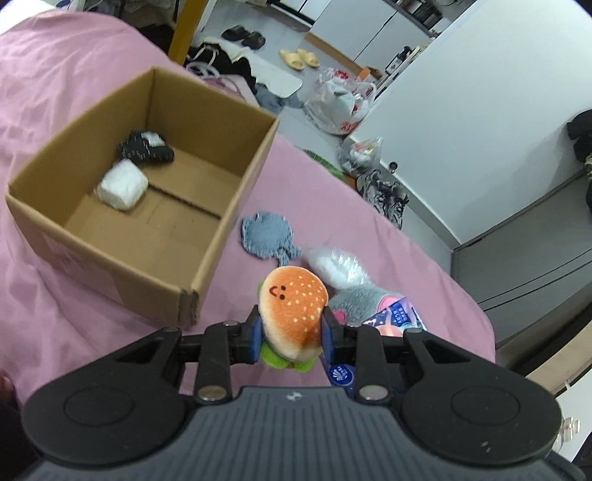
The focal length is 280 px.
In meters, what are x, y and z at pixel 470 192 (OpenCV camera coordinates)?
(0.909, -0.277, 1.176)

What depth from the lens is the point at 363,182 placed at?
1.143 metres

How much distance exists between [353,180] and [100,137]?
43.74 inches

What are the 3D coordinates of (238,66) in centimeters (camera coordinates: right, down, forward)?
(-24.3, -81.1, 103.0)

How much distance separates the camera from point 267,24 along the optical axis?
5.689 ft

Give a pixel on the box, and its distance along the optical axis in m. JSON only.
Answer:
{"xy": [207, 255], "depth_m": 0.143}

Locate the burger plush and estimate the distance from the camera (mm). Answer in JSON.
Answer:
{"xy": [292, 315], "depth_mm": 136}

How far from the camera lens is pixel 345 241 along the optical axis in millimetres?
347

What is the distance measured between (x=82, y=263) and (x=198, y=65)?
1114mm

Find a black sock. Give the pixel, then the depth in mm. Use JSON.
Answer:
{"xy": [144, 147], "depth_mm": 233}

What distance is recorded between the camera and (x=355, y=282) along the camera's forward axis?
263 mm

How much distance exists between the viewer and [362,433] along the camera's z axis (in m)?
0.046

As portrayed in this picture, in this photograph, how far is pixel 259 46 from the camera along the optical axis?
1.389 meters

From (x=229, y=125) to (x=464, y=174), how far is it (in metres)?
1.292

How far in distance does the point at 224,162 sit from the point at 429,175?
1.242 meters

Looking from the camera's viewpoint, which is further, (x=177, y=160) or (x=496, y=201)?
(x=496, y=201)

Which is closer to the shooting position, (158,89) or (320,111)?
(158,89)

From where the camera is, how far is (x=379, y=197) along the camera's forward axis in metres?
1.089

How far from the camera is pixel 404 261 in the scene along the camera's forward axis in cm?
38.9

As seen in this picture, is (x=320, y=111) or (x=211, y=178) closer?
(x=211, y=178)

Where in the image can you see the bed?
[92,55]
